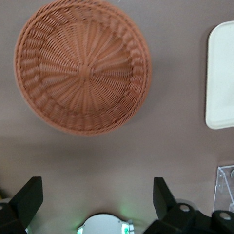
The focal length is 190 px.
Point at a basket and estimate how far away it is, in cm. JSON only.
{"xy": [83, 68], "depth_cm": 44.2}
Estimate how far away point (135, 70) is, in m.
0.43
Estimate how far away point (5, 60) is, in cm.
44.2
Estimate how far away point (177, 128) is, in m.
0.53
